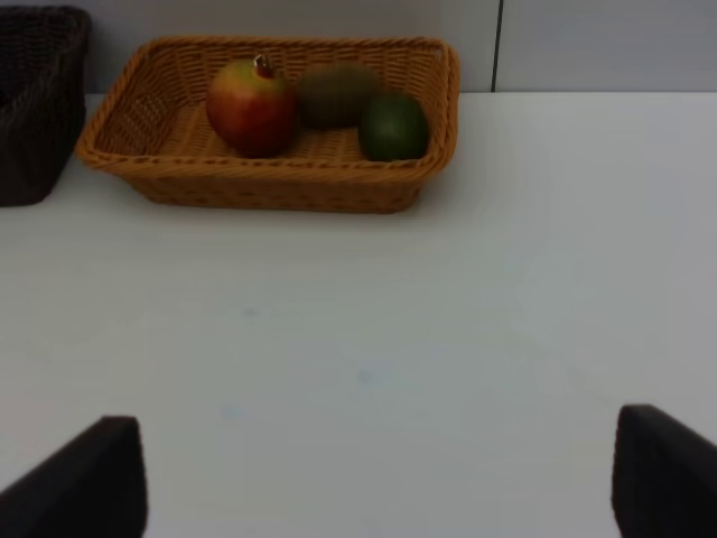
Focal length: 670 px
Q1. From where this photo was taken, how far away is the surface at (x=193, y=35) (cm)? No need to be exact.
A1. Roughly 66 centimetres.

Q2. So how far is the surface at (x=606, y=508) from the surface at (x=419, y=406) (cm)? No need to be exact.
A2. Roughly 12 centimetres.

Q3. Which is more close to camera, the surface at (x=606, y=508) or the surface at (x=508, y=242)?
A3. The surface at (x=606, y=508).

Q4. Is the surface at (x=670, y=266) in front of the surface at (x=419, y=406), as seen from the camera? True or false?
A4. False.

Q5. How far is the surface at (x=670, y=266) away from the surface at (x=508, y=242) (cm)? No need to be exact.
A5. Roughly 12 centimetres.

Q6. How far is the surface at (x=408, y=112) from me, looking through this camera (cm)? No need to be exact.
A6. Roughly 56 centimetres.

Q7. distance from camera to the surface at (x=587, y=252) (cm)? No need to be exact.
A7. Roughly 52 centimetres.

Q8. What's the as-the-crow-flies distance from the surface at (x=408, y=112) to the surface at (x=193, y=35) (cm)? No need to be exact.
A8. Roughly 25 centimetres.

